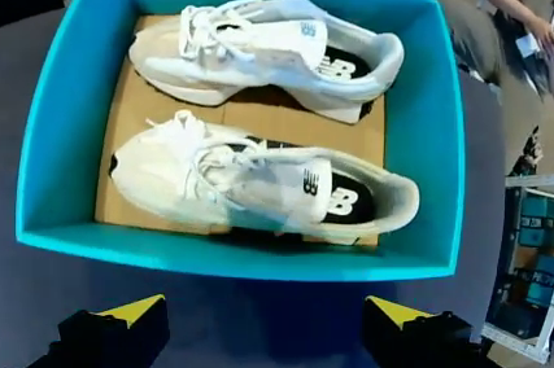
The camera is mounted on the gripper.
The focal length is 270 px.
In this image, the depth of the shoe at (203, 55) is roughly 22.1 cm.
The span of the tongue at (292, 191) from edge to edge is 4.3 cm.
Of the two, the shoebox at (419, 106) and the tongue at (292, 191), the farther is the shoebox.
